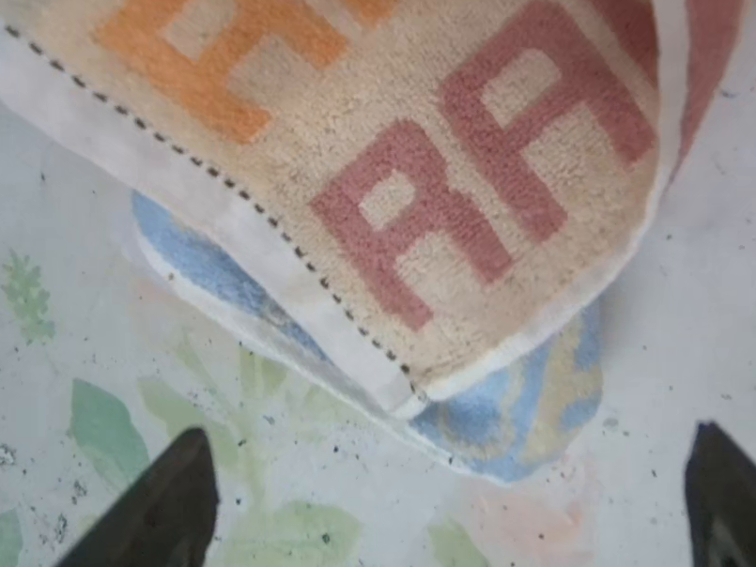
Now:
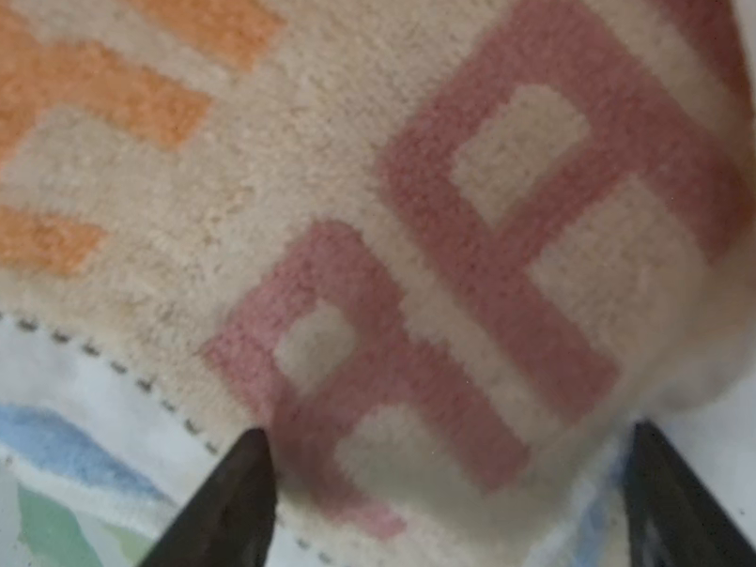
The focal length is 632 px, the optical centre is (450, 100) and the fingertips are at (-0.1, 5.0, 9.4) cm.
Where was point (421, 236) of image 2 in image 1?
[460, 132]
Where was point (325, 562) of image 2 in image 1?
[375, 346]
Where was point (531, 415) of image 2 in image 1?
[515, 238]
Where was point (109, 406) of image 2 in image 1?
[247, 235]
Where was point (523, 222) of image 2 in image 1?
[520, 125]
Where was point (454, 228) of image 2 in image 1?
[480, 128]
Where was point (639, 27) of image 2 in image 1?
[591, 24]
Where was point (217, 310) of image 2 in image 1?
[326, 176]
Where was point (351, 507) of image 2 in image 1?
[399, 303]
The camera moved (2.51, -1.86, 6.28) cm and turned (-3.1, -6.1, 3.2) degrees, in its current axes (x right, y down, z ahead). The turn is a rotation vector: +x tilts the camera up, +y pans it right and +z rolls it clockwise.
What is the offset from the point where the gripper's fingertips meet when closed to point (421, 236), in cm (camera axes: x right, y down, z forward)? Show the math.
Same point in image 1: (460, 132)
Lens distortion: small
Corrected for the turn = (460, 132) rotated by (3.1, 6.1, -3.2) degrees = (528, 95)
Parallax in y = 95 − 236 = -141 px
Pixels from centre = 95 − 100 = -5 px
Depth = (focal length × move down − pixels from centre × move ahead) ÷ parallax = (632 × (-1.86) − (-5) × 6.28) ÷ (-141) = (-1175.52 − (-31.4)) ÷ (-141) = -1144.12 ÷ (-141) = 8.1 cm
Right of the camera ≈ -0.4 cm
Down from the camera ≈ 1.6 cm
From the fingertips = (right, down, depth) − fingertips = (-0.4, 1.6, 8.1) − (-0.1, 5.0, 9.4) = (-0.3, -3.4, -1.3) cm
If I closed now, would that point be between the fingertips? no
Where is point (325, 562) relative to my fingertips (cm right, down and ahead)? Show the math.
Same point in image 1: (375, 346)
Lens distortion: small
Corrected for the turn = (375, 346) rotated by (3.1, 6.1, -3.2) degrees = (456, 308)
Parallax in y = 308 − 562 = -254 px
Pixels from centre = 308 − 100 = 208 px
Depth = (focal length × move down − pixels from centre × move ahead) ÷ parallax = (632 × (-1.86) − 208 × 6.28) ÷ (-254) = (-1175.52 − 1306.24) ÷ (-254) = -2481.76 ÷ (-254) = 9.8 cm
Right of the camera ≈ -1.9 cm
Down from the camera ≈ 6.7 cm
From the fingertips = (right, down, depth) − fingertips = (-1.9, 6.7, 9.8) − (-0.1, 5.0, 9.4) = (-1.8, 1.7, 0.4) cm
If I closed now, would that point be between the fingertips? maybe
